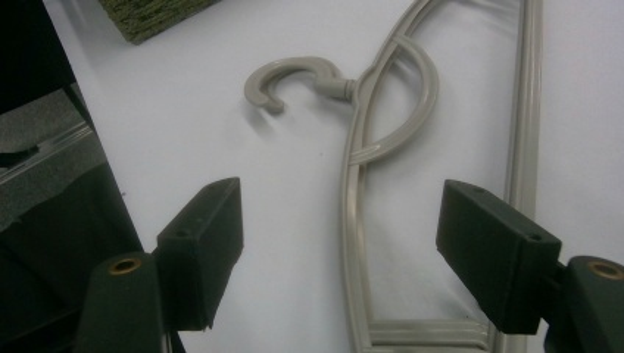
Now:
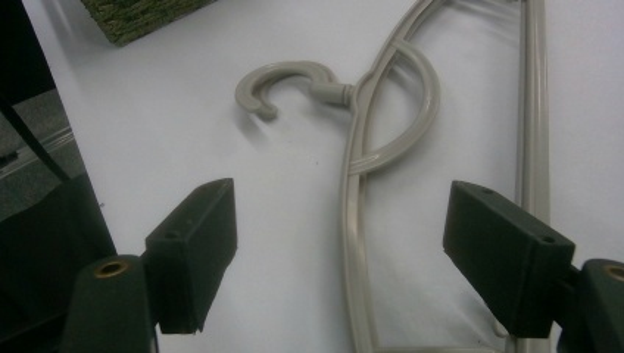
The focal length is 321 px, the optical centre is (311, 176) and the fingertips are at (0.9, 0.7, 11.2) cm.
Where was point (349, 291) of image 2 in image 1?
[347, 271]
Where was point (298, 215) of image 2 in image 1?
[302, 203]
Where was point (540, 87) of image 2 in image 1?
[535, 79]
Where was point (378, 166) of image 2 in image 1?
[378, 157]
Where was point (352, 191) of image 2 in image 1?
[352, 179]
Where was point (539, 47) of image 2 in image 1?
[536, 40]
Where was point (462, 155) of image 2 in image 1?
[459, 144]
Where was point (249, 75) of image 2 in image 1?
[257, 72]
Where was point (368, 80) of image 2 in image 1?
[369, 75]
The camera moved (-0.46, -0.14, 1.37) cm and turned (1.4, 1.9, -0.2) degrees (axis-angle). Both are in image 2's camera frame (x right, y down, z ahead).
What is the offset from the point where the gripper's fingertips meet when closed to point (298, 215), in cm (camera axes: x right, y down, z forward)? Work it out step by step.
Same point in image 1: (302, 203)
Lens distortion: small
Without the rotation = (302, 203) rotated by (-1.4, -1.9, 0.2) degrees = (291, 211)
Parallax in x = 291 - 298 = -7 px, too small to triangulate
Depth ≈ 18.6 cm
Right of the camera = (x - centre x) · depth / focal length = (298 - 311) · 18.6 / 321 = -0.8 cm
Down from the camera = (y - centre y) · depth / focal length = (215 - 176) · 18.6 / 321 = 2.3 cm
From the fingertips = (right, down, depth) - fingertips = (-0.8, 2.3, 18.6) - (0.9, 0.7, 11.2) = (-1.7, 1.6, 7.4) cm
Would the fingertips close on that exact spot? no
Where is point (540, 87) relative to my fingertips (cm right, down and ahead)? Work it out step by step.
Same point in image 1: (535, 79)
Lens distortion: small
Without the rotation = (535, 79) rotated by (-1.4, -1.9, 0.2) degrees = (518, 90)
Parallax in x = 518 - 540 = -22 px
Pixels from centre = 518 - 311 = 207 px
Depth = (focal length · move right - pixels from centre · move ahead) / parallax = (321 · (-0.46) - 207 · 1.37) / (-22) = (-147.66 - 283.59) / (-22) = -431.25 / (-22) = 19.6 cm
Right of the camera ≈ 14.2 cm
Down from the camera ≈ -5.5 cm
From the fingertips = (right, down, depth) - fingertips = (14.2, -5.5, 19.6) - (0.9, 0.7, 11.2) = (13.3, -6.2, 8.4) cm
Would the fingertips close on that exact spot? no
